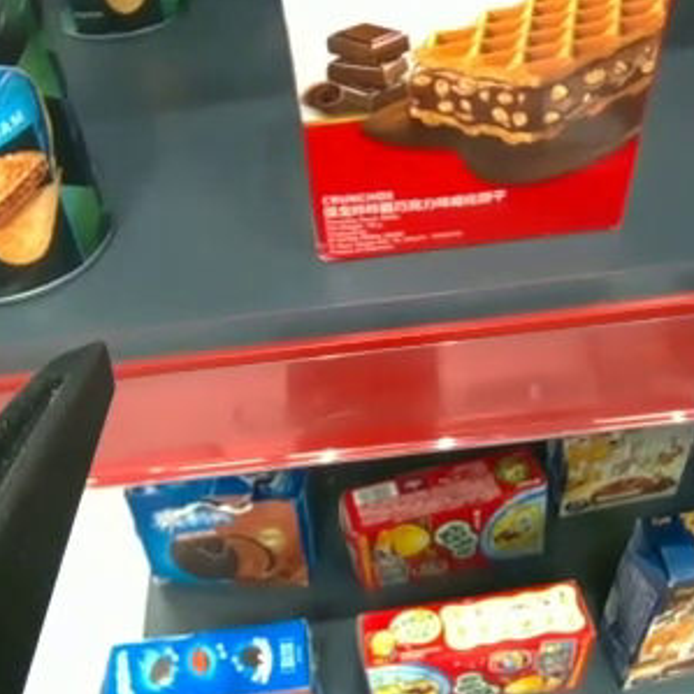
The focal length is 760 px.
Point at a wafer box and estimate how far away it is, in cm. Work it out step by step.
Position in the image: (472, 89)
Edge pixels: (305, 126), (641, 126)
Apparent size = 641 − 305 = 336 px
True size ≈ 9.3 cm
Distance from the camera = focal length × true size ÷ apparent size = 760 × 9.3 ÷ 336 = 21.0 cm
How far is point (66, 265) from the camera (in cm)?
24.0
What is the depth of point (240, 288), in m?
0.233
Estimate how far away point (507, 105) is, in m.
0.199
